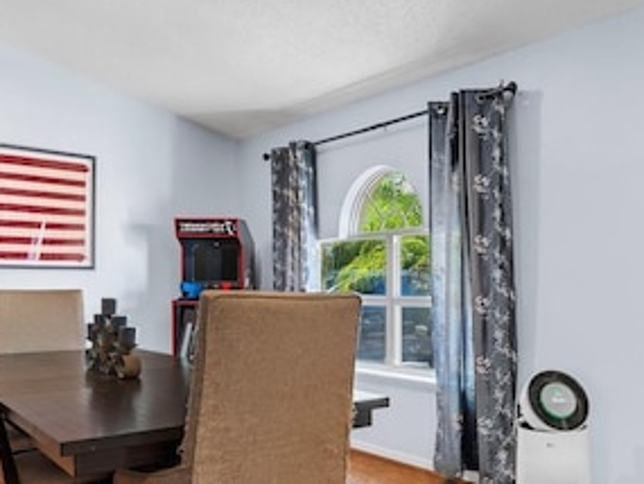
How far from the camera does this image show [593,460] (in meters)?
2.94

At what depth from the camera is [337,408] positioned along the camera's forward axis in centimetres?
204

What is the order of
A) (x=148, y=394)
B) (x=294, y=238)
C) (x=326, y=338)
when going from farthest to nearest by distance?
(x=294, y=238), (x=148, y=394), (x=326, y=338)

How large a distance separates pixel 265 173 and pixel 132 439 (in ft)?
13.3

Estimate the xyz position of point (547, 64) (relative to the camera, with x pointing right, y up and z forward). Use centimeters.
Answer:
(117, 91, 330)

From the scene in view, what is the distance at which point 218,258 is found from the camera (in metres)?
5.40

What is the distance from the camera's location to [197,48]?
4409mm

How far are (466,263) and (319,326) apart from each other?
71.4 inches

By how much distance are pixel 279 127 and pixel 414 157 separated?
5.52 feet

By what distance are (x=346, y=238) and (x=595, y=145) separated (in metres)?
2.16

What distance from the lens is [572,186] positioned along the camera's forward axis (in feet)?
10.2

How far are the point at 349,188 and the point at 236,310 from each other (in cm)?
312

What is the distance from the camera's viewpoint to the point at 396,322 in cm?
446

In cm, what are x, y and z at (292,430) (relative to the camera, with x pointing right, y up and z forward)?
(-8, -55, 193)

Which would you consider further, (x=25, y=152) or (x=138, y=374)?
(x=25, y=152)

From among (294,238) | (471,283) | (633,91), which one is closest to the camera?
(633,91)

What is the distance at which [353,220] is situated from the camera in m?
4.85

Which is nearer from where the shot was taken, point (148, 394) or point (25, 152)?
point (148, 394)

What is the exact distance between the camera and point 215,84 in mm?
4909

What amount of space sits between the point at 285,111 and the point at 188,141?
104 centimetres

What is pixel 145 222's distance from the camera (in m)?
5.57

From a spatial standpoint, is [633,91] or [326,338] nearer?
[326,338]

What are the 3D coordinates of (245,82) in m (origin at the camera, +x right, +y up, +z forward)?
(-0.48, 1.08, 4.75)
